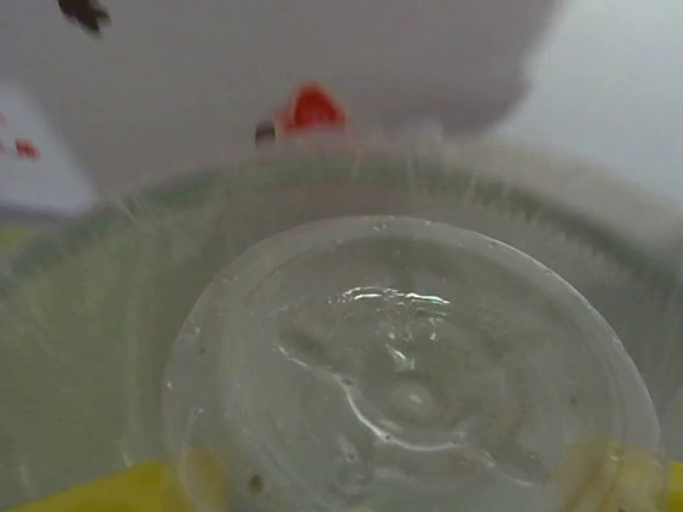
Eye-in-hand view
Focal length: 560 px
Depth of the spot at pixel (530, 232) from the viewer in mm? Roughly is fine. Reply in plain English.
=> The camera sees the spot at pixel (530, 232) at a depth of 165 mm.
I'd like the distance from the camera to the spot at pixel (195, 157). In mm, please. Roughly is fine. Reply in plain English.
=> The distance from the camera to the spot at pixel (195, 157) comes out to 445 mm.
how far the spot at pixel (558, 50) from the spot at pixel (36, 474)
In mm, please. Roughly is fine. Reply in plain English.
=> The straight-line distance between the spot at pixel (558, 50) and the spot at pixel (36, 474) is 312 mm.
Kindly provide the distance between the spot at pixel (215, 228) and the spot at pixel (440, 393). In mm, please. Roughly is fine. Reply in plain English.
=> From the spot at pixel (215, 228) to the spot at pixel (440, 393) it is 96 mm.
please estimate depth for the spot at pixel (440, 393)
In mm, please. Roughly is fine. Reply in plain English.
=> The depth of the spot at pixel (440, 393) is 118 mm.
